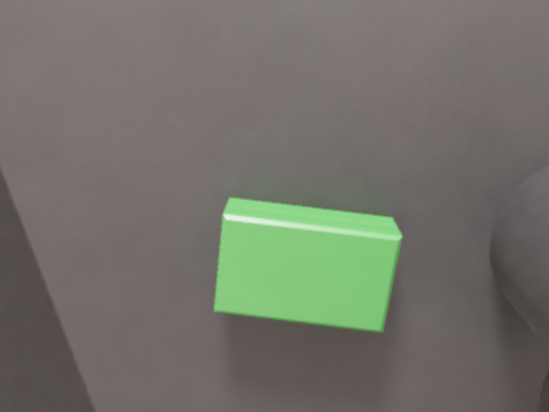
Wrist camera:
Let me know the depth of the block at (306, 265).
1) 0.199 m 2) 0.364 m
1
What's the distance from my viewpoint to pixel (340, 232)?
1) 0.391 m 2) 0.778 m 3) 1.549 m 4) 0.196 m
4
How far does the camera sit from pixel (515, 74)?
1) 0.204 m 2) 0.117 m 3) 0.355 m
1
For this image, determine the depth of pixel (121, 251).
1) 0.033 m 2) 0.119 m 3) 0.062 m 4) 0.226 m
4
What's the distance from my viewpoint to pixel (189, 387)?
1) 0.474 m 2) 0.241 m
2
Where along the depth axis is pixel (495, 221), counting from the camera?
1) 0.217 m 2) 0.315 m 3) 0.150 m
1
